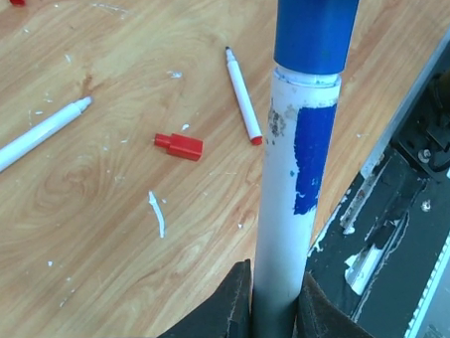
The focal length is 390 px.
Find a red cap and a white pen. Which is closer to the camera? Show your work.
Red cap: pixel (181, 146), depth ≈ 27.9 cm
White pen: pixel (2, 159), depth ≈ 23.1 cm
Comparison: 23.1 < 27.9
Closer: white pen
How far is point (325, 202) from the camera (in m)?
0.337
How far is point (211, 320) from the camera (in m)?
0.091
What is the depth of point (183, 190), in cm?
28.4
